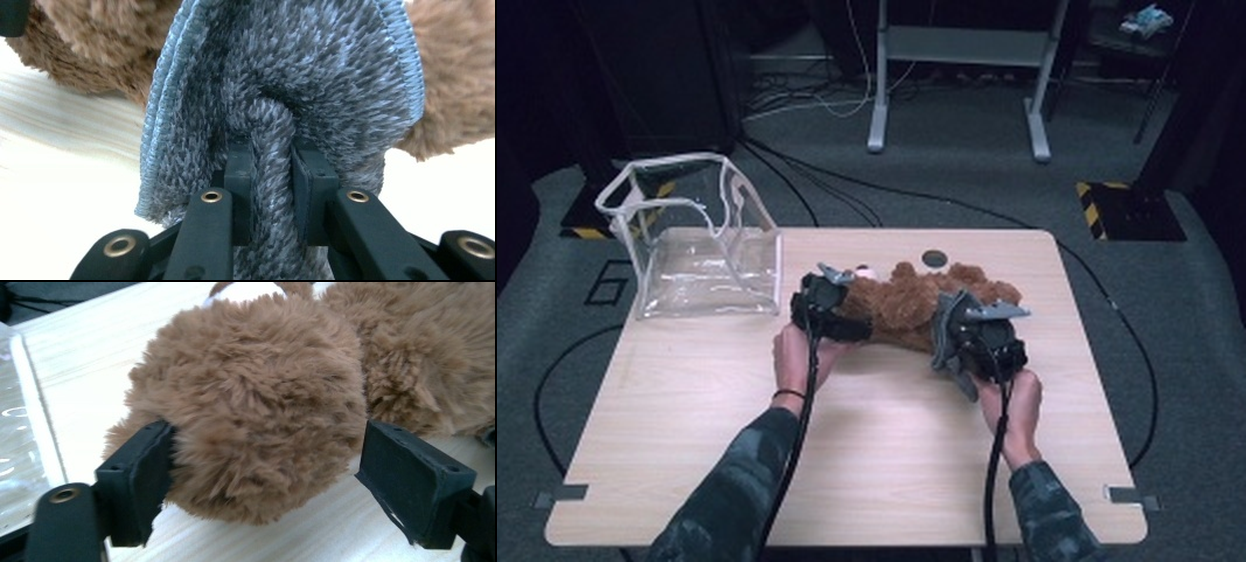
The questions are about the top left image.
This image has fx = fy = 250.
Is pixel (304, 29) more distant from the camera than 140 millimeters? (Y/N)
N.
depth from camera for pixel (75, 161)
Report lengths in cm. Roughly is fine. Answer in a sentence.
The camera sees pixel (75, 161) at a depth of 19 centimeters.
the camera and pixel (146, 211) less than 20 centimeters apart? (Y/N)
Y.
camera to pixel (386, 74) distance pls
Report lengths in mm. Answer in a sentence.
Pixel (386, 74) lies at roughly 72 millimeters from the camera.
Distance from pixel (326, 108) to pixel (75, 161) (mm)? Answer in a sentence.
From pixel (75, 161) to pixel (326, 108) it is 191 millimeters.
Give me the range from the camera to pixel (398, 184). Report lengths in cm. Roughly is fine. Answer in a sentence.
From where the picture was taken, pixel (398, 184) is about 19 centimeters away.
